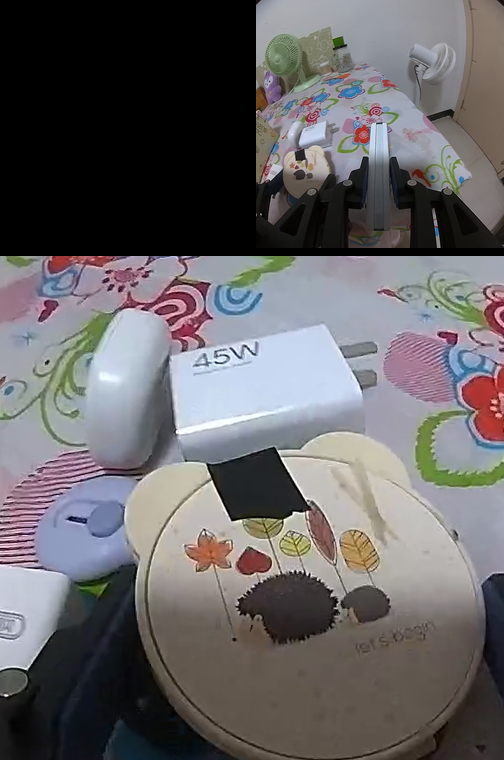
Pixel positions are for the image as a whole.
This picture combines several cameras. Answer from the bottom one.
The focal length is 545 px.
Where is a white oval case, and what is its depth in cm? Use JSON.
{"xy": [126, 391], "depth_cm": 15.2}
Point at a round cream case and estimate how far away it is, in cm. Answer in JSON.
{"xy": [307, 656], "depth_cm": 9.7}
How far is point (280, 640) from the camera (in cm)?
9.8
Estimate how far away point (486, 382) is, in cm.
19.9
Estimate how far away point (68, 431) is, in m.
0.194
